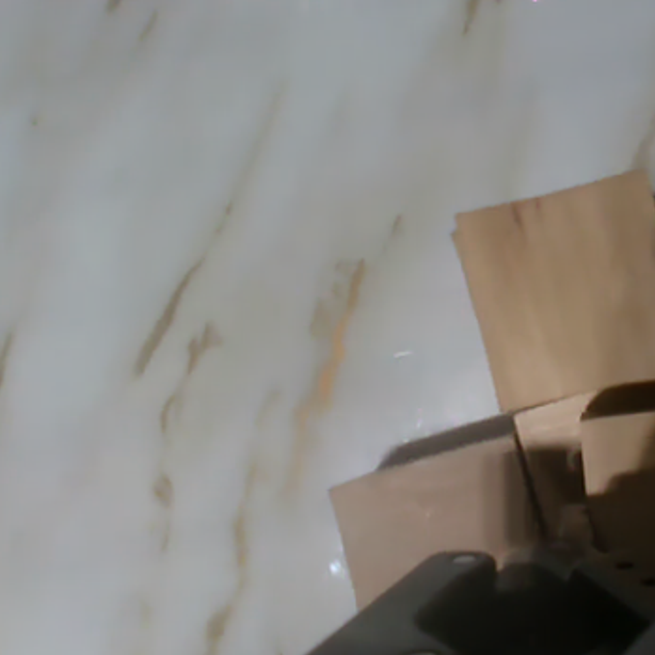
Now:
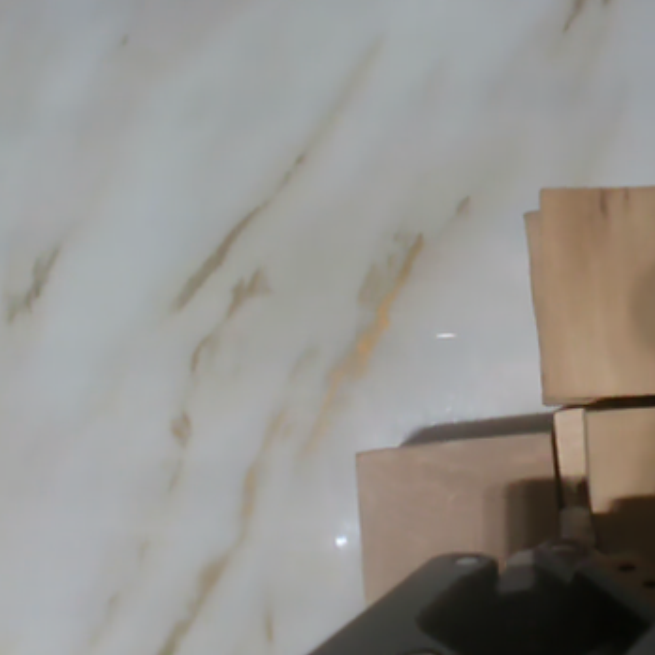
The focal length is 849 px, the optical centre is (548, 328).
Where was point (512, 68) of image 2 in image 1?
[420, 82]
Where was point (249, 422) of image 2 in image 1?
[227, 472]
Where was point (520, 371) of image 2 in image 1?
[479, 377]
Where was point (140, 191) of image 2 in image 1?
[76, 266]
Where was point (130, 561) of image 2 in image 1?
[138, 627]
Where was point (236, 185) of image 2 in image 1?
[169, 244]
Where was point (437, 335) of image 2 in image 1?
[394, 356]
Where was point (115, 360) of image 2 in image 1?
[84, 436]
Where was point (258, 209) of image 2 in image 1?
[196, 264]
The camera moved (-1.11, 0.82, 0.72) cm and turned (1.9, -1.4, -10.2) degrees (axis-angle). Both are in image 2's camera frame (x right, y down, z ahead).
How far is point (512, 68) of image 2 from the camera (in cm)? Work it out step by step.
Match in image 1: (420, 82)
Lens distortion: small
Without the rotation = (420, 82) rotated by (-1.9, 1.4, 10.2) degrees = (485, 96)
Shift in y = 96 - 68 = 28 px
Pixels from centre = 96 - 328 = -232 px
Depth = (focal length × move down - pixels from centre × move ahead) / shift = (849 × 0.82 - (-232) × 0.72) / 28 = (696.18 - (-167.04)) / 28 = 863.22 / 28 = 30.8 cm
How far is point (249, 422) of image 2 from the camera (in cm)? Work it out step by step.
Match in image 1: (227, 472)
Lens distortion: small
Without the rotation = (227, 472) rotated by (-1.9, 1.4, 10.2) degrees = (226, 442)
Shift in x = 226 - 249 = -23 px
Pixels from centre = 226 - 548 = -322 px
Depth = (focal length × move right - pixels from centre × move ahead) / shift = (849 × (-1.11) - (-322) × 0.72) / (-23) = (-942.39 - (-231.84)) / (-23) = -710.55 / (-23) = 30.9 cm
